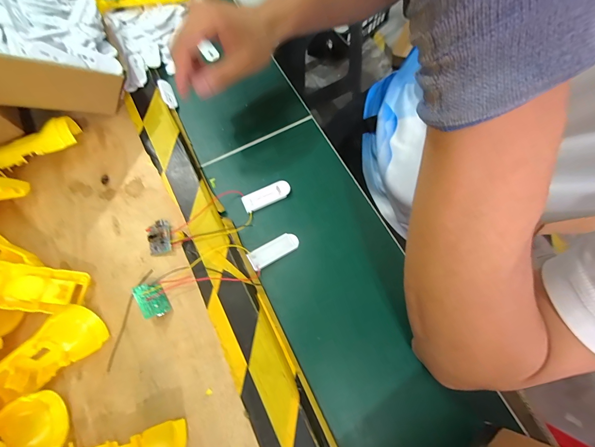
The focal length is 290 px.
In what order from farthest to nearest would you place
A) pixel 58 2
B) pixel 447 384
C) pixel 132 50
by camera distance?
pixel 132 50, pixel 58 2, pixel 447 384

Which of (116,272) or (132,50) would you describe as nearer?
(116,272)

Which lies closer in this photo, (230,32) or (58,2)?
(230,32)

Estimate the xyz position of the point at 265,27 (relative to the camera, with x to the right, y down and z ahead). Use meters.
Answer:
(-0.035, -0.213, 0.320)

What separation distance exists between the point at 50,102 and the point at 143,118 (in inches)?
3.63

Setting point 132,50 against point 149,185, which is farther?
point 132,50

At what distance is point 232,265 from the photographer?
12.21 inches

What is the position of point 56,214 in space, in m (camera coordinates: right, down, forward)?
(-0.274, -0.010, 0.335)

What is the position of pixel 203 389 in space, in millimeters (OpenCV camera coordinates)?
(-87, 154, 274)

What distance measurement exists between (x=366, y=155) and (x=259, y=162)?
0.683 feet

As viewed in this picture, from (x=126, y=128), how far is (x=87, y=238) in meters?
0.14

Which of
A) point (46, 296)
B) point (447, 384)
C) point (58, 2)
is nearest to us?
point (447, 384)

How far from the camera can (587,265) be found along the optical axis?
0.575 feet

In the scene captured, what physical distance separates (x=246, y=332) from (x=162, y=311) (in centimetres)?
8.6

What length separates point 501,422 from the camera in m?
0.25

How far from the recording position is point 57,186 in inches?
13.76

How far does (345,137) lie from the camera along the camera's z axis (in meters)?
0.49

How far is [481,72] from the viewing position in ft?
0.31

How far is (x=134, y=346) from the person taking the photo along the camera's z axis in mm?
290

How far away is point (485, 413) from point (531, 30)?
0.980 feet

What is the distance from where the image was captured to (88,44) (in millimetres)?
329

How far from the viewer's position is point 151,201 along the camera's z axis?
1.113ft

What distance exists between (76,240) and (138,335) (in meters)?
0.13
